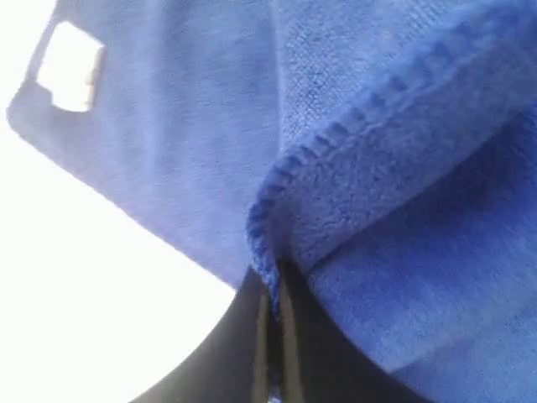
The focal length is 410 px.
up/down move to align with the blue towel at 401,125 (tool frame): 4.7 cm up
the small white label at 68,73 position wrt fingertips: 7.6 cm to the left, then 5.5 cm up, then 6.0 cm forward
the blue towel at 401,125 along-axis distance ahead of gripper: 0.8 cm
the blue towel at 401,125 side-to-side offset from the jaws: 3.4 cm to the right
